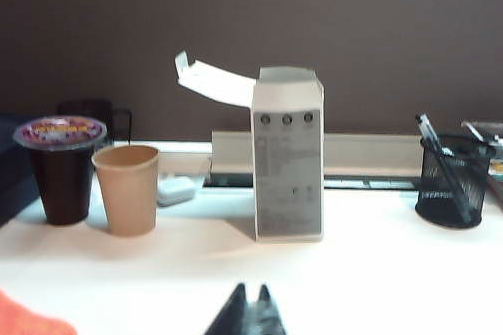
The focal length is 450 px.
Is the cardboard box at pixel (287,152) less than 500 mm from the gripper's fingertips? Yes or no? yes
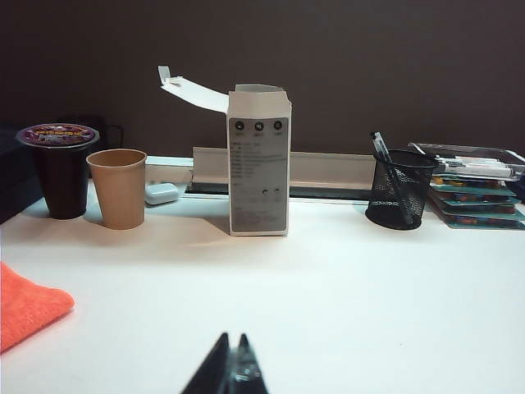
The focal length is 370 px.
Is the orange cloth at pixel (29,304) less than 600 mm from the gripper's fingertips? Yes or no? yes
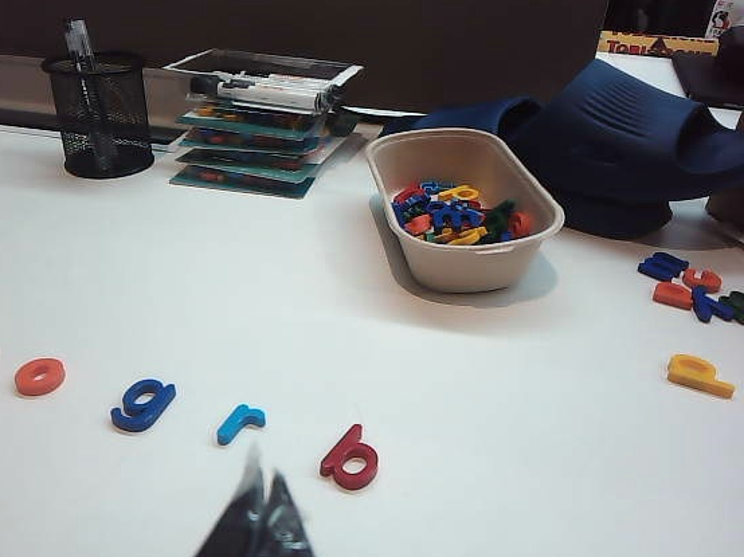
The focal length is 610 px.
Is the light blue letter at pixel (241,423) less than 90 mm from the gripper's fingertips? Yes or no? no
